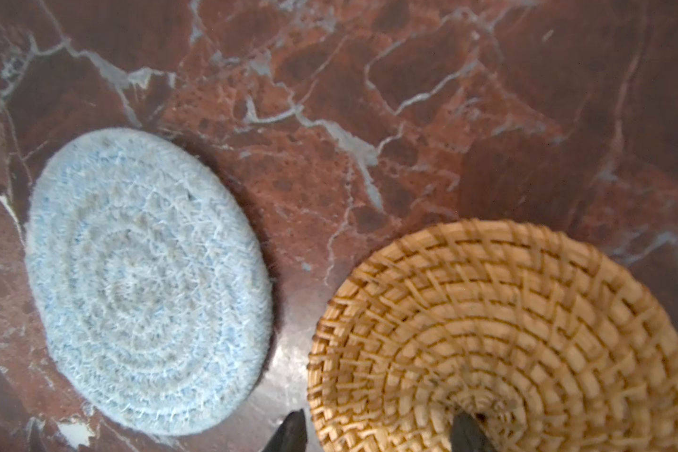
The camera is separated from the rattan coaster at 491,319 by 9 cm.
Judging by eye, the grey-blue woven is 11 cm from the camera.
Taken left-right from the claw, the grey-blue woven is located 8 cm to the left.
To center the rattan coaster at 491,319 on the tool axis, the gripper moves 3 cm to the right and 3 cm up.
